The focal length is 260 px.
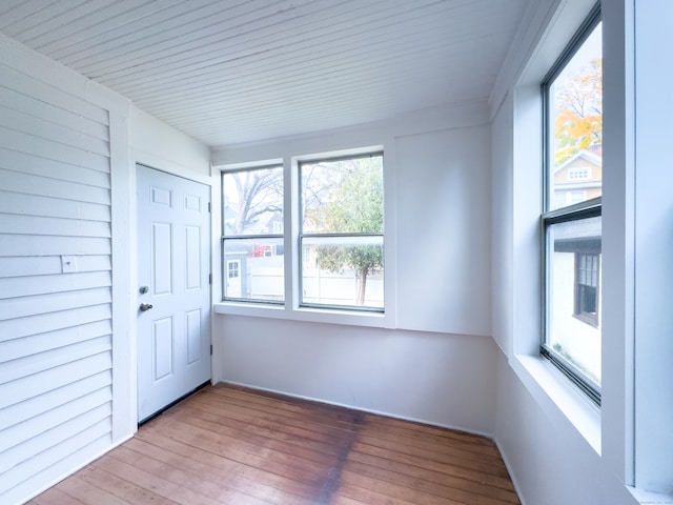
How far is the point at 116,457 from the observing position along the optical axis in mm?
1780

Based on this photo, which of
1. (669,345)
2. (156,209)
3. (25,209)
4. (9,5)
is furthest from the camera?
(156,209)

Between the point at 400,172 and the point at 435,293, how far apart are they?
1.03 m

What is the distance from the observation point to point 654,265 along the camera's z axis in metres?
0.67

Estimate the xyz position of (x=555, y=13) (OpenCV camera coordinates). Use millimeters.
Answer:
(850, -927, 1010)

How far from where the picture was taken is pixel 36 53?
151 centimetres

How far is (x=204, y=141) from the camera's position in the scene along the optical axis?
2682 millimetres

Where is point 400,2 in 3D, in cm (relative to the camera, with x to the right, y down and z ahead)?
(29, -115, 120)

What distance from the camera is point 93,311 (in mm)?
1772

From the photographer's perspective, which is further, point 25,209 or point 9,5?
point 25,209

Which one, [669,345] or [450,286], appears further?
[450,286]

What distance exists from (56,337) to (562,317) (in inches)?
112

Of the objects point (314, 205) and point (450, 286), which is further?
point (314, 205)

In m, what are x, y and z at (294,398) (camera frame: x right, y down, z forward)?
(-0.40, 1.40, 2.51)

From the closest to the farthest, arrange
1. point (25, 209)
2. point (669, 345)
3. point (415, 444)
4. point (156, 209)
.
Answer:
point (669, 345) → point (25, 209) → point (415, 444) → point (156, 209)

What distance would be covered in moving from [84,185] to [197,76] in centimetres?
104

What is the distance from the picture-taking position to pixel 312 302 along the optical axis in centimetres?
257

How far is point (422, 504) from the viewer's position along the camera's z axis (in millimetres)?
1430

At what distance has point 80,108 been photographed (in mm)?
1717

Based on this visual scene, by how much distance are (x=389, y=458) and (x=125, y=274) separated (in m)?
2.30

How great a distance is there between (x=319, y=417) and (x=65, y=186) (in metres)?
2.46

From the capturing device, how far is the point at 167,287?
7.68 feet

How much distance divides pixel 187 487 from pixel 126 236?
5.65 feet
